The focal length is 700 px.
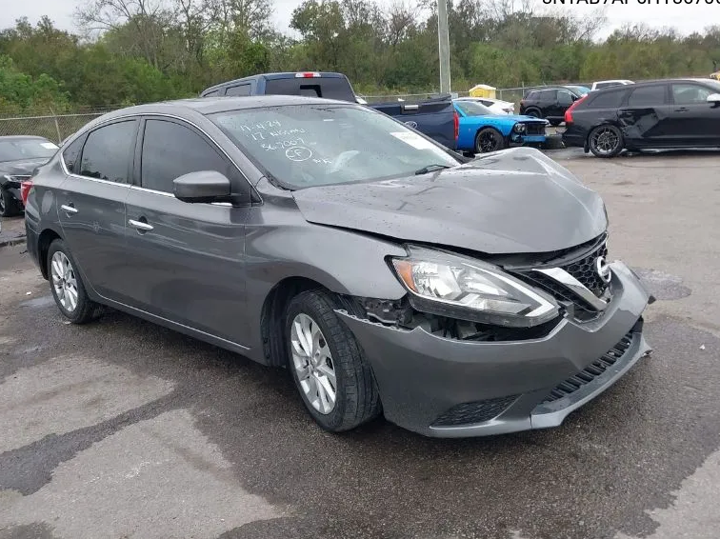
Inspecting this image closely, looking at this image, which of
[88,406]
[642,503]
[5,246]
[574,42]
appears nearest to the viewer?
[642,503]

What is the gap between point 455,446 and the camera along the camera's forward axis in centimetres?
338

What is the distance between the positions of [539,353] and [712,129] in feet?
42.5

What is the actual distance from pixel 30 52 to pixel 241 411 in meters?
36.0

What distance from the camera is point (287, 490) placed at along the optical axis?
3100 mm

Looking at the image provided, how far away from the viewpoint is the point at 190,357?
15.9 feet

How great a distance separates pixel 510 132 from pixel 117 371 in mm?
13803

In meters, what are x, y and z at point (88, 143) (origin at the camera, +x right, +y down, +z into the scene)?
(-2.08, -0.97, 5.37)

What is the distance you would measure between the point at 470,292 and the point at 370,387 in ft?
2.30

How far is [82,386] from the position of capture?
4509 millimetres

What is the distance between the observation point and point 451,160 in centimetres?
457

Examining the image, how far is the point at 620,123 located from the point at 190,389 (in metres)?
13.1

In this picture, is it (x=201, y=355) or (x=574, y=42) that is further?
(x=574, y=42)

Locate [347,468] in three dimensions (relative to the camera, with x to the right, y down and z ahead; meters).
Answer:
(-0.06, 0.92, 3.25)

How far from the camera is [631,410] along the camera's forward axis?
3.54 metres

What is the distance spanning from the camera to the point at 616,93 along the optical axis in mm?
14996

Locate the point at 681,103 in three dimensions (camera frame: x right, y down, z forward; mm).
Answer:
(6392, -3305, 14053)

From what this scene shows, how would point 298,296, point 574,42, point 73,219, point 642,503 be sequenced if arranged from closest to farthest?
point 642,503 → point 298,296 → point 73,219 → point 574,42

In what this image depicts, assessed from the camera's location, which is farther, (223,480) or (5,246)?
(5,246)

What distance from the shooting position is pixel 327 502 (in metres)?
2.99

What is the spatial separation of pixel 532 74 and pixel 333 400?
50285 millimetres

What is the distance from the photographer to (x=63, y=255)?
563 centimetres

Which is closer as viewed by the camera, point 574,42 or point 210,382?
point 210,382
